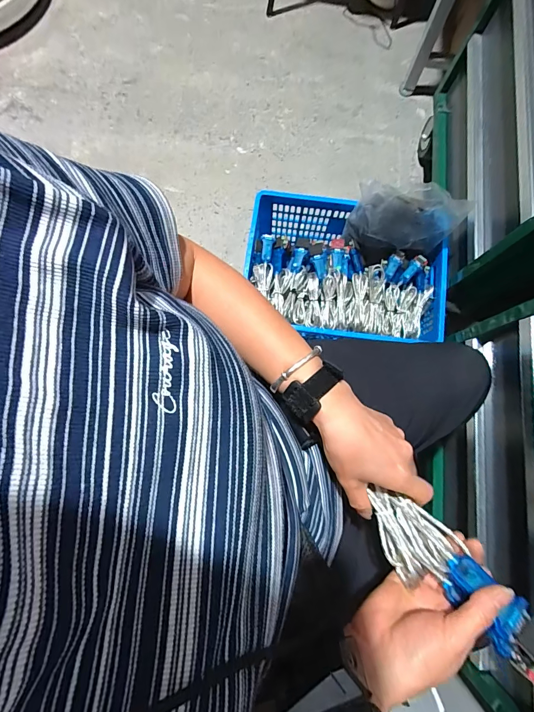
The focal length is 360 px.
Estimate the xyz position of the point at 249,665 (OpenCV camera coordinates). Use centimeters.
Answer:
(-1.0, 17.1, 19.6)

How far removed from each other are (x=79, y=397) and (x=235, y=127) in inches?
52.35

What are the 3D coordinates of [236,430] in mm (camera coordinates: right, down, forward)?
(-18, 44, 212)

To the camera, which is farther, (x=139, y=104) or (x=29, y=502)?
(x=139, y=104)

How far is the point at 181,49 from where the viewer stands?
1359mm

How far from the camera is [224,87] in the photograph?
1.258 meters

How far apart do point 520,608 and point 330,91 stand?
152.9 centimetres

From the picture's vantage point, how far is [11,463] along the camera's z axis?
140 mm

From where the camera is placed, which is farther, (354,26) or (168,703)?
(354,26)

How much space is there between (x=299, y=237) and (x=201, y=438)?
0.942 metres

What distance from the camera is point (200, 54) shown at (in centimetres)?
133.5

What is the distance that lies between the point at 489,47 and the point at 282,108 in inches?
24.07

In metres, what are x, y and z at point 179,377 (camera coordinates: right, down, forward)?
(-0.047, 0.011, 0.193)

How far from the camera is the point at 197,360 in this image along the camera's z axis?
7.92 inches

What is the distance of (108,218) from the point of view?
182 millimetres

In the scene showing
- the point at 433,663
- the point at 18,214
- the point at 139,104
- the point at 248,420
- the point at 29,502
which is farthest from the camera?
the point at 139,104

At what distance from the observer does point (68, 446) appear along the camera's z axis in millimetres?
158

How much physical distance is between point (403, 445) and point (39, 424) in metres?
0.298

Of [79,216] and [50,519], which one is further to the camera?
[79,216]

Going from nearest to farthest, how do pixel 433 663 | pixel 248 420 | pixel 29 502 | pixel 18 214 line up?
1. pixel 29 502
2. pixel 18 214
3. pixel 248 420
4. pixel 433 663

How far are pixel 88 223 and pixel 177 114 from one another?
4.373ft

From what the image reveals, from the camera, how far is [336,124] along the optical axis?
4.088ft

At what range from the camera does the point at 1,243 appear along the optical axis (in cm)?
15.9
